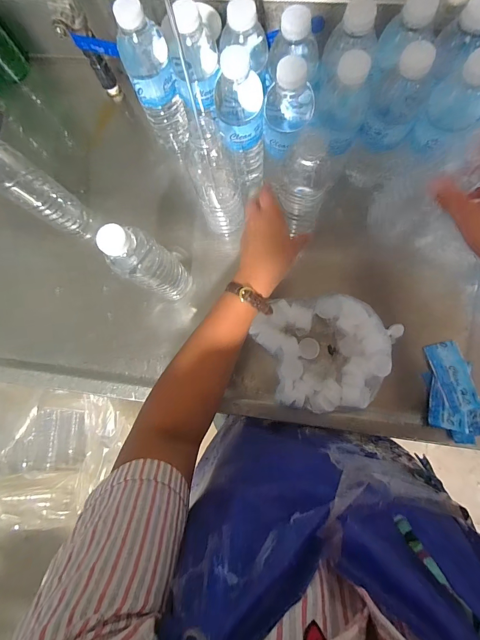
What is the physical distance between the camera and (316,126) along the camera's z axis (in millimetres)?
397

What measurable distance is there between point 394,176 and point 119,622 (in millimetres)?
525

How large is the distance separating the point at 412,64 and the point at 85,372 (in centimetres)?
57.6

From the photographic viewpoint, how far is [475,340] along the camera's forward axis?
0.47m

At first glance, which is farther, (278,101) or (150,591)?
(278,101)

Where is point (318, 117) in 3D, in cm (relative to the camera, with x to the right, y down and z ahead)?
(9.7, -25.0, 39.1)

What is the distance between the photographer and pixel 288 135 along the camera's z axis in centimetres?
39.5

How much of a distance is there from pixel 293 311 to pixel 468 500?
1275 mm

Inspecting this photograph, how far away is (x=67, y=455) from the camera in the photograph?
3.224ft

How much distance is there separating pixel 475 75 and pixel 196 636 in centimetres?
50.5

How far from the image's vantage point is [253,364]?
0.56 meters

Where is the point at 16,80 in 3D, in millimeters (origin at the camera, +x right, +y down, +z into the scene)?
(-415, -444, 590)

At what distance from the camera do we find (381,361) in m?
0.46

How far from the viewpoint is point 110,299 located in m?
0.53

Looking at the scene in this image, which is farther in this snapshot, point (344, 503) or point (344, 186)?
point (344, 186)

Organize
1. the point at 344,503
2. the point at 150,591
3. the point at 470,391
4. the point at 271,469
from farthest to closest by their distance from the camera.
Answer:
the point at 470,391 > the point at 271,469 > the point at 344,503 > the point at 150,591

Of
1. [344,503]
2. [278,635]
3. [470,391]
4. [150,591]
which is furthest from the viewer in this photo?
[470,391]

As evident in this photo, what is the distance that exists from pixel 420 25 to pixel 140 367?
0.55 metres

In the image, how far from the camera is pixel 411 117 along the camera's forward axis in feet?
1.25

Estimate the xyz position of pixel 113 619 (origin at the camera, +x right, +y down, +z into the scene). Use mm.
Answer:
(-71, 169, 179)

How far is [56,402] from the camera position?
780mm

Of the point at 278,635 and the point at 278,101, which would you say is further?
the point at 278,101

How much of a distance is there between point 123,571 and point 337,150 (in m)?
0.49
